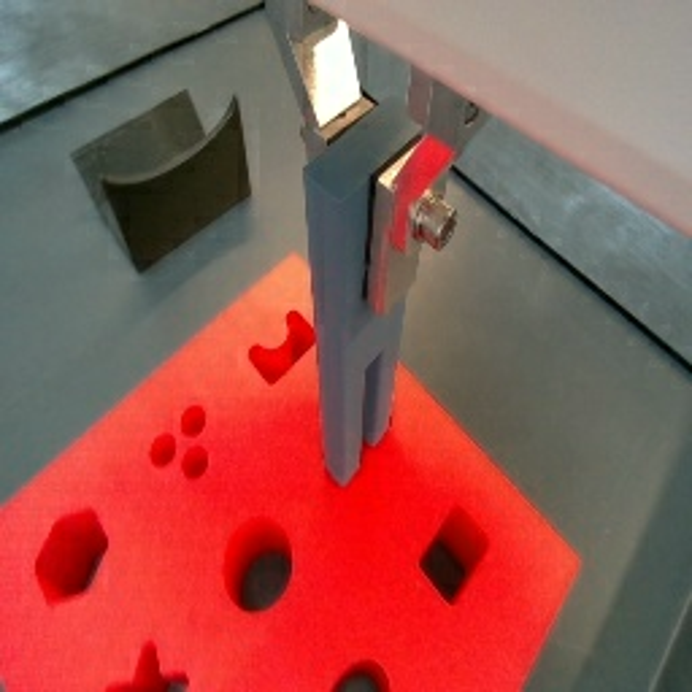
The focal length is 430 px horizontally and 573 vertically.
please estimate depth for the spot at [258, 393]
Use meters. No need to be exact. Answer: 0.26 meters
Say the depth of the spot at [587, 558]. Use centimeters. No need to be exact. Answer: 27 centimeters
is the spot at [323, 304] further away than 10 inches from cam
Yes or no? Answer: no
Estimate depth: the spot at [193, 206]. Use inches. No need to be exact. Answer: 15 inches
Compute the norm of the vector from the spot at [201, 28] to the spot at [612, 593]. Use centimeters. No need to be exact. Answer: 61 centimeters
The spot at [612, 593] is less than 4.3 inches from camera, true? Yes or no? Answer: no
